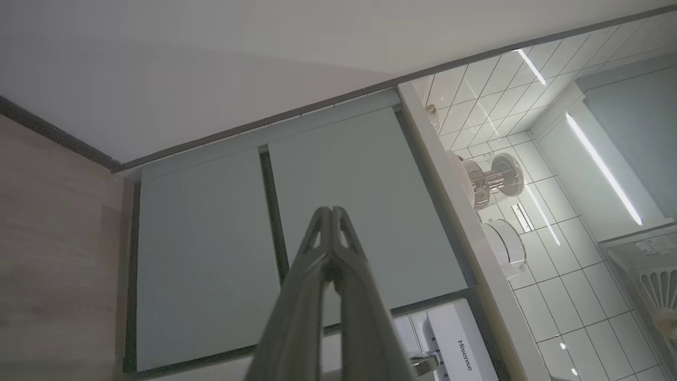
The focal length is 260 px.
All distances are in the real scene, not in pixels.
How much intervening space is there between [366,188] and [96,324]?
76.4 centimetres

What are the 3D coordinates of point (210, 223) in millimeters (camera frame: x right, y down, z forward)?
(-328, 102, 673)

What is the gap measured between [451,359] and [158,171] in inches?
34.78

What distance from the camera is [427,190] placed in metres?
0.595

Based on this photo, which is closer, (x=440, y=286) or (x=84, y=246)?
(x=440, y=286)

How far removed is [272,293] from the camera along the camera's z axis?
580 millimetres

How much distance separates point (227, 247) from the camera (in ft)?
2.097

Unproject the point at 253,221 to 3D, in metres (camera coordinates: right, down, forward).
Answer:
(-0.209, 0.096, 0.653)

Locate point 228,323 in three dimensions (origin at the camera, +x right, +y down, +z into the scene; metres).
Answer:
(-0.239, 0.311, 0.571)

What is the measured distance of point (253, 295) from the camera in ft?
1.919

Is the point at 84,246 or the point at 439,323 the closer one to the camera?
the point at 439,323

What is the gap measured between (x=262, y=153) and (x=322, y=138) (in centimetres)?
17.6

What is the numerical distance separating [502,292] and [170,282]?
0.729 metres

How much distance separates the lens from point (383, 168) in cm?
63.7

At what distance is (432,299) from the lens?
530 millimetres

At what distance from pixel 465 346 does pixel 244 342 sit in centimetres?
45.3

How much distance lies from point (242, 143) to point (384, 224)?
1.509 ft

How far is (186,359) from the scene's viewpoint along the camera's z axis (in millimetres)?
557

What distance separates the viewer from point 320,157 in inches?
26.70

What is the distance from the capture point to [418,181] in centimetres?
60.9
